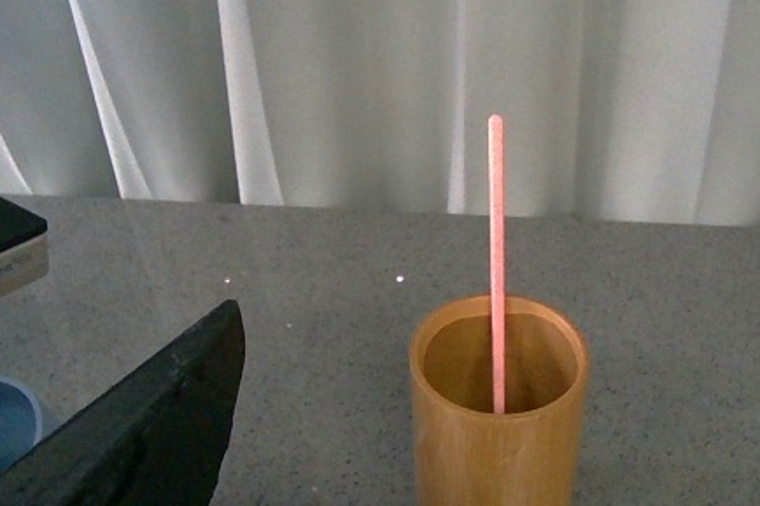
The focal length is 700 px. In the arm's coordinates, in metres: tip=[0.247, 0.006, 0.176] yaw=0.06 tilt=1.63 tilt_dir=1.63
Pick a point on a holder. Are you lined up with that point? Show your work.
Holder: pixel (499, 463)
Where the gripper would land if lowered vertically: below the image
Gap right in the image ≈ 0.004 m
Gap up in the image ≈ 0.129 m
Image right, in the arm's axes = (cos(yaw), sin(yaw)) = (cos(0.06), sin(0.06)) = (0.998, 0.060)
Image up, in the arm's axes = (-sin(yaw), cos(yaw)) = (-0.060, 0.998)
Move = gap right × image right + gap up × image up = 0.004 × (0.998, 0.060) + 0.129 × (-0.060, 0.998) = (-0.004, 0.129) m
New position = tip + move = (0.247, 0.006) + (-0.004, 0.129) = (0.243, 0.135) m
Distance to move = √((-0.004)² + 0.129²) = 0.129 m
Lined up (within 0.02 m)? 0.129 ≥ 0.02, so no
